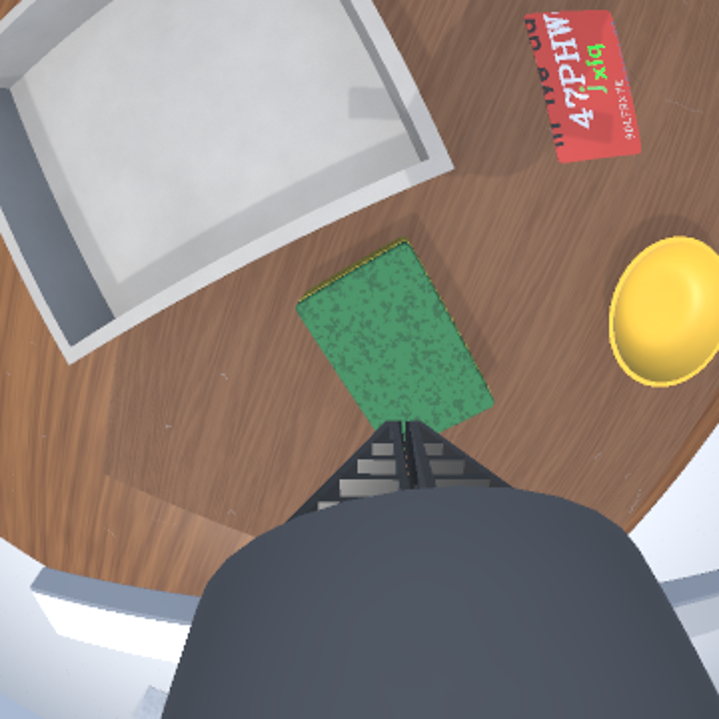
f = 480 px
In this wrist-cam shot, is the bowl at (670, 312) right of the fingers?
Options: Yes | No
Yes
To have my jaws aim straight at the card at (584, 84), which way in my camera view: up or down?
Options: down | up
up
Looking at this frame, how far are the fingertips from the sponge at (396, 342)?
Options: 10.3 inches | 22.3 inches | 4.7 inches | 48.4 inches
4.7 inches
Is the bin at (178, 142) on the gripper's right or left side?
Options: left | right
left
Across and up/down, how far is the spot at (6, 184) from where the TCP is pointing?
Options: right by 8.3 inches / up by 3.1 inches | left by 8.3 inches / down by 3.1 inches | right by 8.3 inches / down by 3.1 inches | left by 8.3 inches / up by 3.1 inches
left by 8.3 inches / up by 3.1 inches
What lateral and vertical jog brings the TCP onto the line toward the spot at (66, 422)?
Options: left by 9.2 inches / up by 3.8 inches | left by 9.2 inches / down by 3.8 inches | right by 9.2 inches / up by 3.8 inches | right by 9.2 inches / down by 3.8 inches
left by 9.2 inches / down by 3.8 inches
